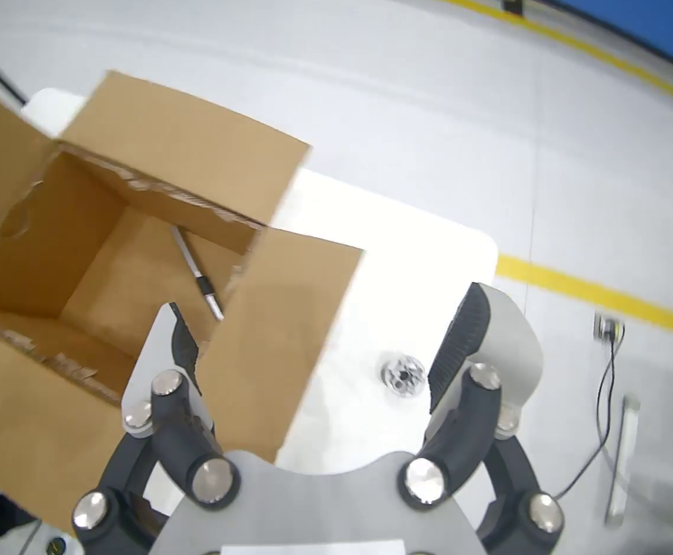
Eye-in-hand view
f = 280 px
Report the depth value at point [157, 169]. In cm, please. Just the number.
32.9

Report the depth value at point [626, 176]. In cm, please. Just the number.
135.8

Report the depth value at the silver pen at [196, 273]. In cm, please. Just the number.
44.4

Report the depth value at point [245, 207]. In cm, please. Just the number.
32.5

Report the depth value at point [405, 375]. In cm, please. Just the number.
40.4

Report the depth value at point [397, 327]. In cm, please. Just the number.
46.5

